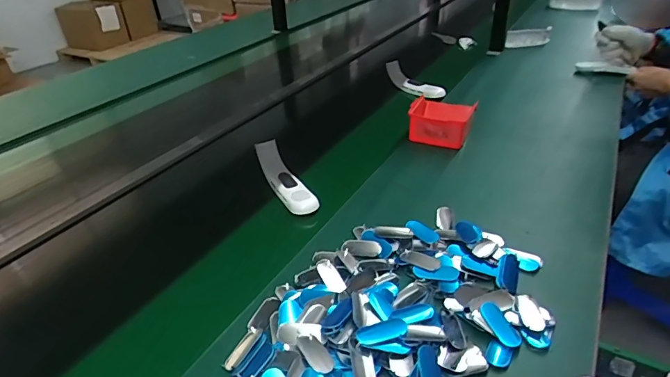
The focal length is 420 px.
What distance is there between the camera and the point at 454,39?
4.732 ft

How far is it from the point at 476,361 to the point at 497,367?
2.2cm

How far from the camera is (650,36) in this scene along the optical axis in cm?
106.3

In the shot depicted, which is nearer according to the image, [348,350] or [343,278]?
[348,350]

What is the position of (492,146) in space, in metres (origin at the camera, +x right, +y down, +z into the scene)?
(0.330, -0.088, 0.888)

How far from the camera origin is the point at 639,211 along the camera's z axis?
3.426 ft

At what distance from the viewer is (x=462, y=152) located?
0.85 m

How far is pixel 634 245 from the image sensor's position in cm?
107.0

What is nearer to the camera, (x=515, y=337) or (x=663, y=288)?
(x=515, y=337)

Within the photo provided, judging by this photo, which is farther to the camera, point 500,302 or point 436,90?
point 436,90

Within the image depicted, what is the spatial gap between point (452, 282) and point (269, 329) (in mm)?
237

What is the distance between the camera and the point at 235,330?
19.96 inches

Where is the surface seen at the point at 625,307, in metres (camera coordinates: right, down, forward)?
(0.837, 0.344, 1.221)

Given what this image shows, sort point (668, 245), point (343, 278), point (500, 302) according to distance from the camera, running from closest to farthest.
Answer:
point (500, 302)
point (343, 278)
point (668, 245)

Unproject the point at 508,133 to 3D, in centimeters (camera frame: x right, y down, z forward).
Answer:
(37.7, -11.9, 92.0)

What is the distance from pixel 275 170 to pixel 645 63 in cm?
98.2

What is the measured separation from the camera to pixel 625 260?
1.09 metres

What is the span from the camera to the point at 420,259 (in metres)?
0.57

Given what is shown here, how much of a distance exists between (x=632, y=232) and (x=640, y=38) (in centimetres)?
49.2

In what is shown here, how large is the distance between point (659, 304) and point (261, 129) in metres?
1.55

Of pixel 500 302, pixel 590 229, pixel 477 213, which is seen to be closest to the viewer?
pixel 500 302

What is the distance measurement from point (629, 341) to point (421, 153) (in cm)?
89.3

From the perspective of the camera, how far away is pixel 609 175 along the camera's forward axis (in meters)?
0.75
